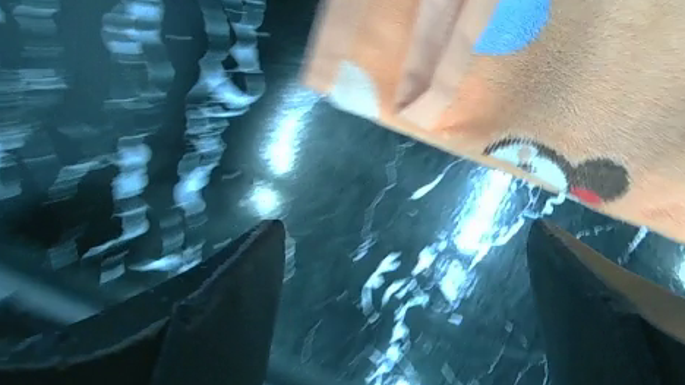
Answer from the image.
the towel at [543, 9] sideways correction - 5.5 cm right
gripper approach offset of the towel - 11.2 cm
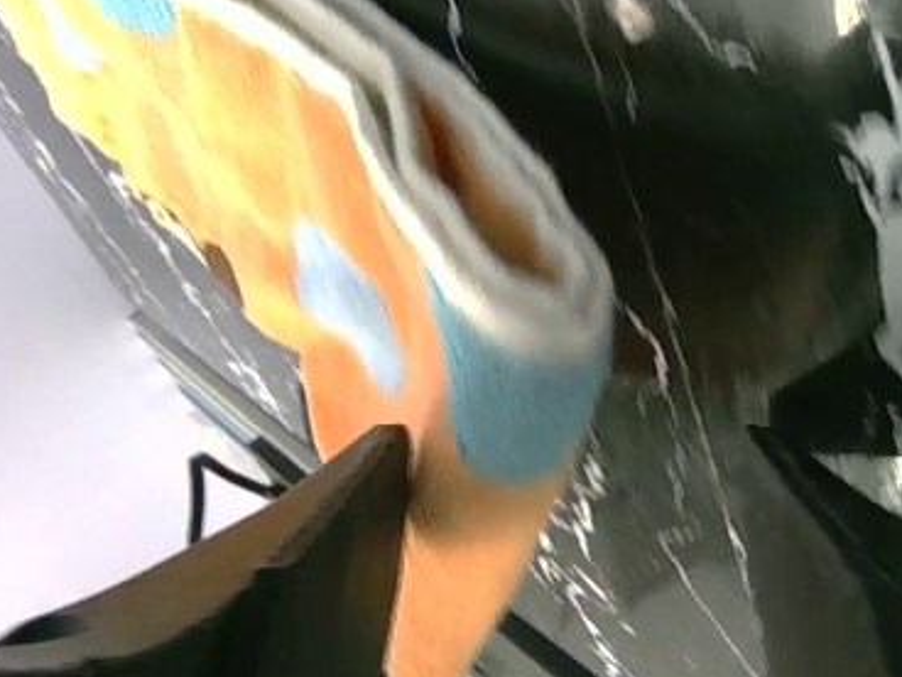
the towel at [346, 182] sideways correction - 3.6 cm left
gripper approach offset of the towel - 3.6 cm
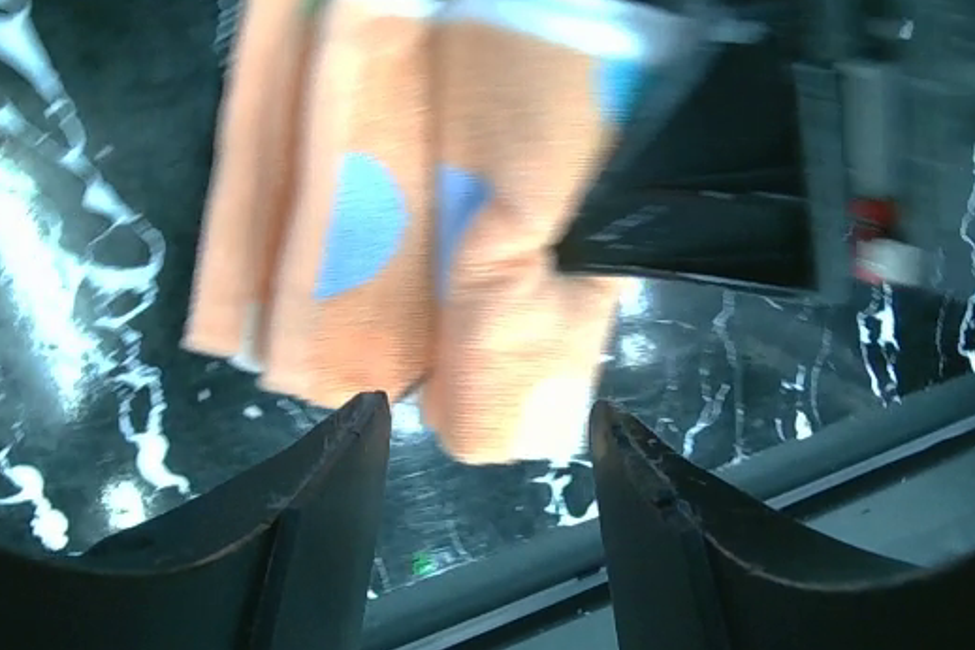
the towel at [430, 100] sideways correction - 1.7 cm left
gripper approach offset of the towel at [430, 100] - 9.3 cm
